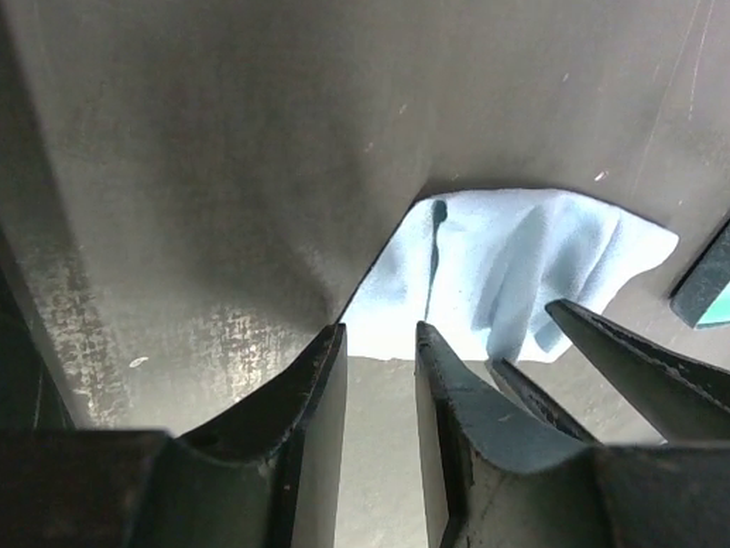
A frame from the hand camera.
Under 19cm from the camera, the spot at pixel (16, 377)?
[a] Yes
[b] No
a
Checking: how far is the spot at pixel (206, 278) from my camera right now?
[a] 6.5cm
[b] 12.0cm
b
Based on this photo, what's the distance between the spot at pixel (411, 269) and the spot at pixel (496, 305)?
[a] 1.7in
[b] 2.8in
a
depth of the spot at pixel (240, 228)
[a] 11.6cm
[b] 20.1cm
a
